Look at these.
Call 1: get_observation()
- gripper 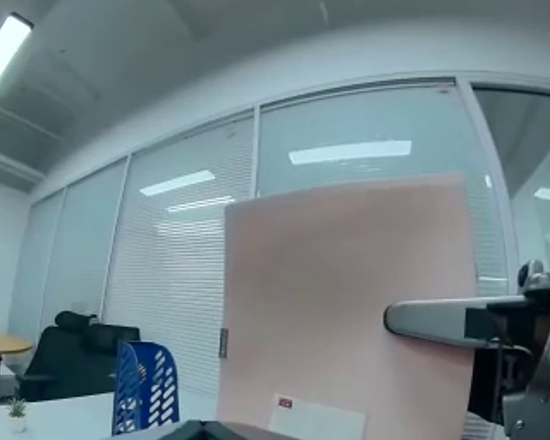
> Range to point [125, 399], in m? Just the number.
0.349
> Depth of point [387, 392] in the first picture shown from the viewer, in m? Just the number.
0.182
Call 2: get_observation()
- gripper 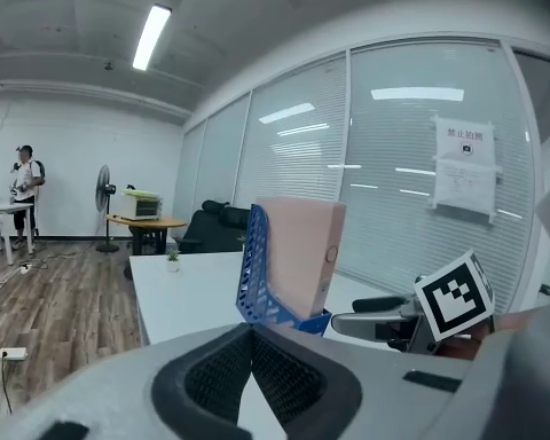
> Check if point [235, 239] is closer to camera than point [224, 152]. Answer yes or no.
Yes.
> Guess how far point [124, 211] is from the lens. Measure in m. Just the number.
1.421
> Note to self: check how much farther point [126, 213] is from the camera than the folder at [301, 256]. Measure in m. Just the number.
1.112
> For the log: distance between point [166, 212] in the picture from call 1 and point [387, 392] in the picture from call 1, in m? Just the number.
1.609
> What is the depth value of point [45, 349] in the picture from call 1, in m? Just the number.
1.081
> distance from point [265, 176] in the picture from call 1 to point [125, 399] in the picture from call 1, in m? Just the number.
1.233
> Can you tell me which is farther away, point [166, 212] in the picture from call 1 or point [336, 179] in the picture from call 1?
point [166, 212] in the picture from call 1
